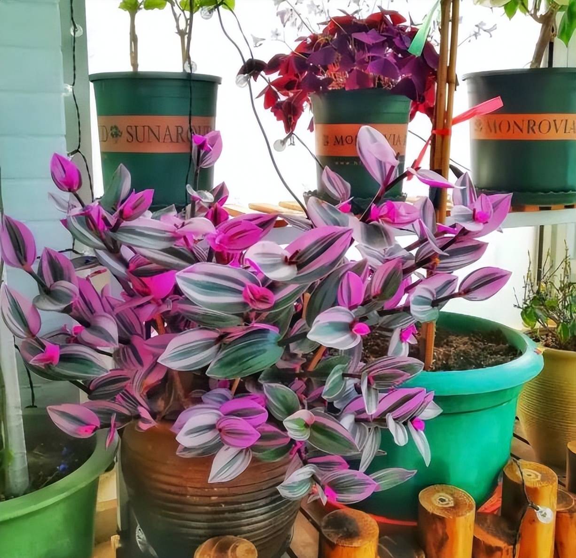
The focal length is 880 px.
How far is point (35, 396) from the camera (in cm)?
132.0
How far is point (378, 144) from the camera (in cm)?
97.7
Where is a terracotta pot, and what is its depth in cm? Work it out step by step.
Position in the image: (198, 501)
Edge pixels: (122, 472), (291, 529)
Size in pixels = sqrt((291 - 122)**2 + (529 - 472)**2) = 178 px
Actual size ~ 21.9 cm
Distance = focal length * actual size / size in pixels = 880 * 21.9 / 178 = 108.3 cm
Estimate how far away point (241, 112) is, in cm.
156.7
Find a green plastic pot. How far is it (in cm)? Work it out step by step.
Position in the image: (460, 426)
Edge pixels: (400, 517), (520, 333)
Size in pixels = sqrt((520 - 400)**2 + (517 - 333)**2) = 220 px
Actual size ~ 31.0 cm
Distance = focal length * actual size / size in pixels = 880 * 31.0 / 220 = 124.0 cm
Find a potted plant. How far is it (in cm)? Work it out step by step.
Position in the image: (352, 89)
Edge pixels: (276, 118), (437, 56)
Size in pixels = sqrt((437 - 276)**2 + (118 - 56)**2) = 173 px
Actual size ~ 25.4 cm
Distance = focal length * actual size / size in pixels = 880 * 25.4 / 173 = 129.2 cm
